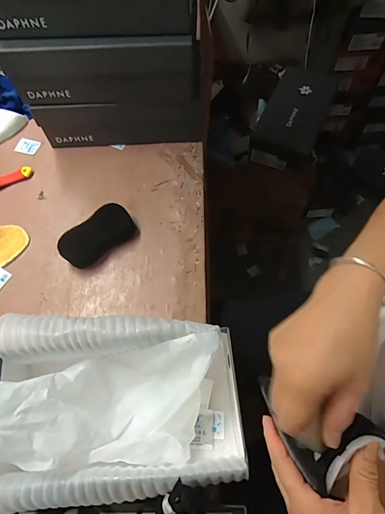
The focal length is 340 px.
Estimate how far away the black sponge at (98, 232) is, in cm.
57.3
